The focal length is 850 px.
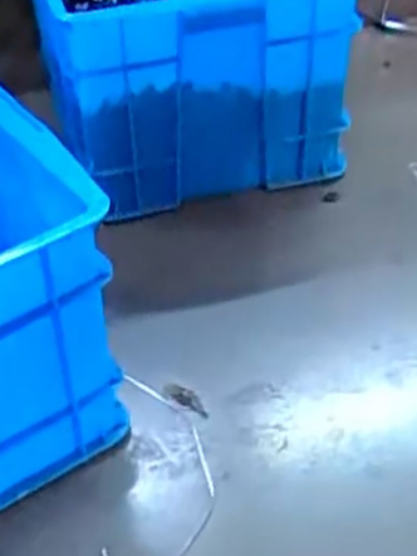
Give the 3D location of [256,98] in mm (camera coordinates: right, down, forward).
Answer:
(60, -224, 1079)

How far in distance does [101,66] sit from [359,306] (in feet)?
1.35

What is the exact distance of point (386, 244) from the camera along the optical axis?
1.08m

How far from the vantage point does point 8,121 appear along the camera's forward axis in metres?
0.80

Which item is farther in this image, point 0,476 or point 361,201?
point 361,201

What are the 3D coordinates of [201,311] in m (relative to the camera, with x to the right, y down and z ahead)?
(-0.008, 0.040, 1.010)

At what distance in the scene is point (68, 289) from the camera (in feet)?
2.32

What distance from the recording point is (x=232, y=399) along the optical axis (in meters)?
0.91

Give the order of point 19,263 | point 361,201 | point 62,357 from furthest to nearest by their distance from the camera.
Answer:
point 361,201 > point 62,357 > point 19,263

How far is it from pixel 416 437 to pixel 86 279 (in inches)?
15.15

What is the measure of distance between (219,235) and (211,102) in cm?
16.8

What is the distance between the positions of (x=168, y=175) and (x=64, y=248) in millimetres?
446

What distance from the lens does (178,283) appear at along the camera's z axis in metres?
1.05

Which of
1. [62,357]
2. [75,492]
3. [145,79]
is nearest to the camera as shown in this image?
[62,357]

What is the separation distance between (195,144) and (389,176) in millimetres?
265

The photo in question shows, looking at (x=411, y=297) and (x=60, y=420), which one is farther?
(x=411, y=297)

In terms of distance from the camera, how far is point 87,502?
0.83m

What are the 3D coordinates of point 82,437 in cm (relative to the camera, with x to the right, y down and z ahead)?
(-12.5, 15.7, 83.5)

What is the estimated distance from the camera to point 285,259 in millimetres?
1076

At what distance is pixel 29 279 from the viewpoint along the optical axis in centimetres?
66.7

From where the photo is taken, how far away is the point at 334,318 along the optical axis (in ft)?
3.28

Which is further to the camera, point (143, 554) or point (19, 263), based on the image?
point (143, 554)

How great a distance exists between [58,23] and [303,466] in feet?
1.83
